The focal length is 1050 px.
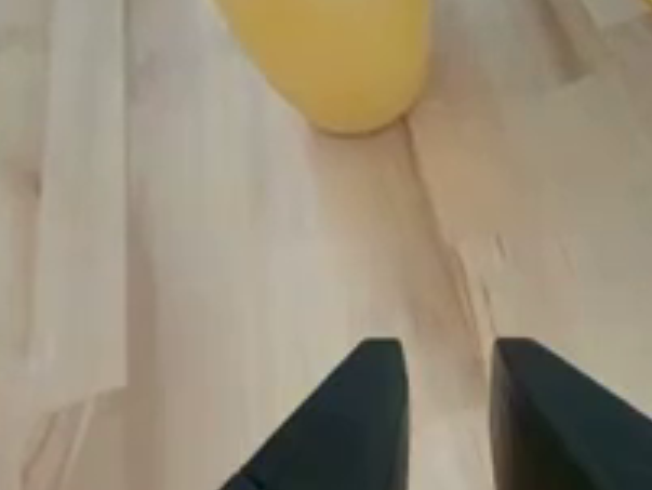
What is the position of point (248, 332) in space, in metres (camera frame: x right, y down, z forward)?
(-0.031, 0.035, 0.426)

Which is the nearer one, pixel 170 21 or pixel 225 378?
pixel 225 378

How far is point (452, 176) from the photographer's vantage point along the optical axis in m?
0.440

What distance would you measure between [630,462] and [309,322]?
1.126 feet

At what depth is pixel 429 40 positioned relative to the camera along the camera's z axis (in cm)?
49.6

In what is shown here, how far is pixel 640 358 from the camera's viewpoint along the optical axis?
36.0 cm

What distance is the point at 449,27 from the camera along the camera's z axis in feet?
1.629

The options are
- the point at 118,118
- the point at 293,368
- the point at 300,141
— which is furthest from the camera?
the point at 118,118

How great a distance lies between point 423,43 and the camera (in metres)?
0.445

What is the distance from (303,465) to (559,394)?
26 millimetres

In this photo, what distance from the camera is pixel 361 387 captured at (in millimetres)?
93

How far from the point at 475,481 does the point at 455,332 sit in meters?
0.061

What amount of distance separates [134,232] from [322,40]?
0.443ft

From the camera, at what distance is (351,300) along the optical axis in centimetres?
41.8

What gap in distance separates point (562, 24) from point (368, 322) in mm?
171

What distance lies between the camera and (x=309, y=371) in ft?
1.326

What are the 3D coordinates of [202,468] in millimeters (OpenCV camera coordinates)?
(-45, 82, 394)

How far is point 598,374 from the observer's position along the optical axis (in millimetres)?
362

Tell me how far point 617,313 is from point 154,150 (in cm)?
24.5

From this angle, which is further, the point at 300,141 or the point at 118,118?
the point at 118,118

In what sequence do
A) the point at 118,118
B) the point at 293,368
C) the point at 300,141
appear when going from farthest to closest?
the point at 118,118, the point at 300,141, the point at 293,368

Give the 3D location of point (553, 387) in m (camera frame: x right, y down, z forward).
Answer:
(0.020, 0.012, 0.092)
